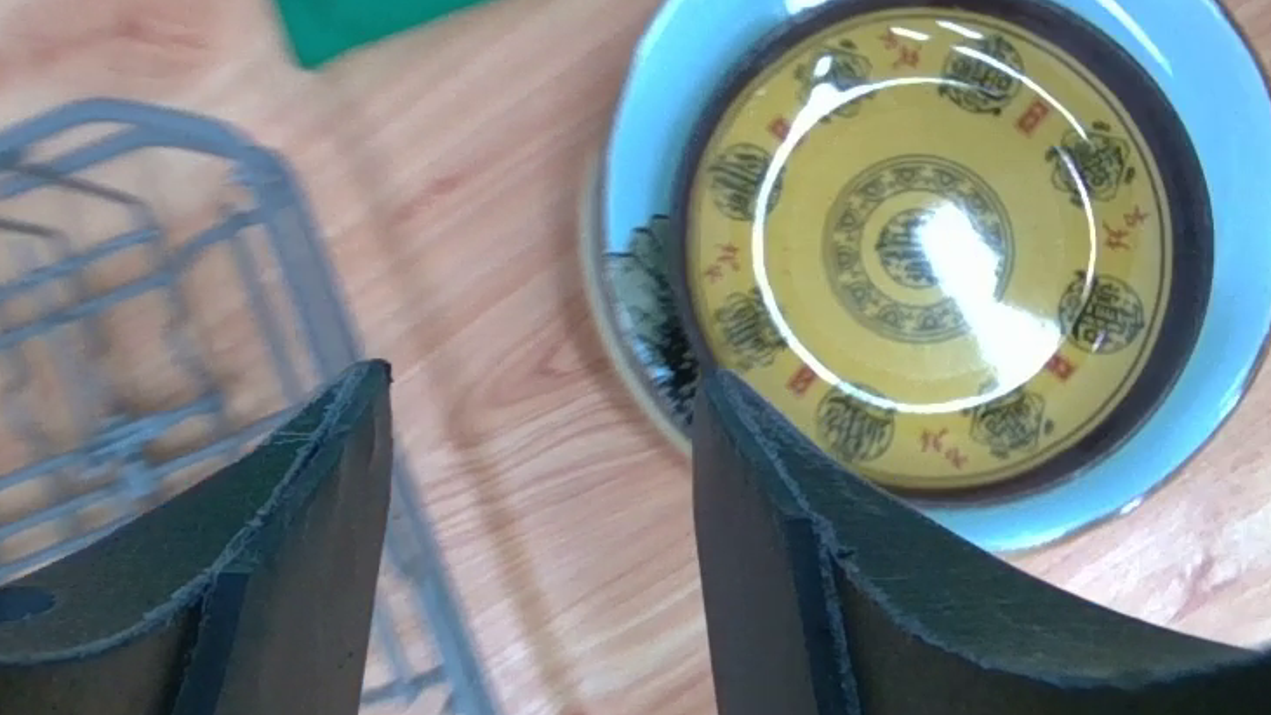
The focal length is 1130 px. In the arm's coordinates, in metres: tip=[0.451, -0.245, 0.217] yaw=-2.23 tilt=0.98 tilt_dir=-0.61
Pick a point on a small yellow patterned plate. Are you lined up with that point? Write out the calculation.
Small yellow patterned plate: at (944, 275)
Going straight down, the gripper lands at: (589, 384)
Error right in the image ~ 0.105 m
Error up in the image ~ 0.034 m
Image right, in the arm's axes = (cos(yaw), sin(yaw)) = (cos(-2.23), sin(-2.23)) = (-0.612, -0.790)
Image up, in the arm's axes = (-sin(yaw), cos(yaw)) = (0.790, -0.612)
Move = error right * image right + error up * image up = 0.105 * (-0.612, -0.790) + 0.034 * (0.790, -0.612) = (-0.037, -0.104) m
New position = tip + move = (0.451, -0.245) + (-0.037, -0.104) = (0.414, -0.349) m
Length of the move = sqrt((-0.037)**2 + (-0.104)**2) = 0.110 m
Lined up (within 0.02 m)? 0.110 >= 0.02, so no
